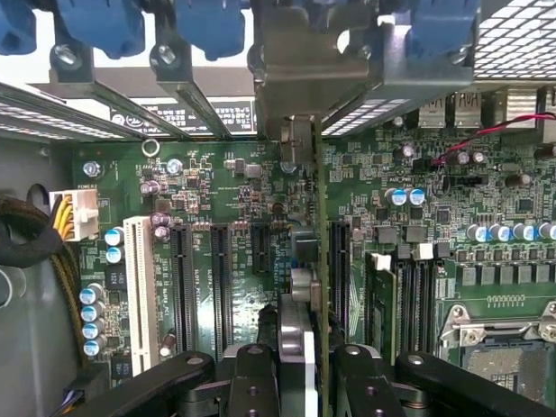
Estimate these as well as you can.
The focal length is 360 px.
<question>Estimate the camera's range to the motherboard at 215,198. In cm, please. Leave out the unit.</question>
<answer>18.3</answer>
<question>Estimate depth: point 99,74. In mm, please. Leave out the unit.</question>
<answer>75</answer>
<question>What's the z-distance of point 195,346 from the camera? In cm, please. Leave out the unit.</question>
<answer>18.7</answer>
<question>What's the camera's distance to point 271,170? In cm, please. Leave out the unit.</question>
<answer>18.3</answer>
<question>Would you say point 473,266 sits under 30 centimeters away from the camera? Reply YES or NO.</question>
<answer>YES.</answer>
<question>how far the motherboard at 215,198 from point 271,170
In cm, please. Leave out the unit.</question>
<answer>3.2</answer>
